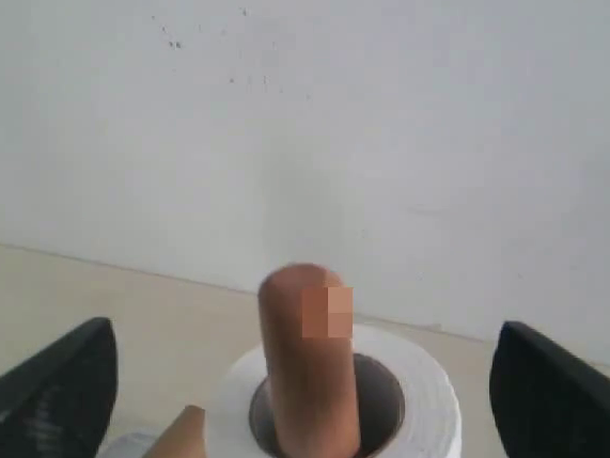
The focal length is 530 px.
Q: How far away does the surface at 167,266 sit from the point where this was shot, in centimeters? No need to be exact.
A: 78 centimeters
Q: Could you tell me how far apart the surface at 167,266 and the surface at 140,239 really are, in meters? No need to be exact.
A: 0.06 meters
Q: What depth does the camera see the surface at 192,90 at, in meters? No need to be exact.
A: 0.61 meters
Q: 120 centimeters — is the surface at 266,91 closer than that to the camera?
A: yes
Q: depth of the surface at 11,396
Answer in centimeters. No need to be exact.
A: 8 centimeters
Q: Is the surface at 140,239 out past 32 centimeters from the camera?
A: yes
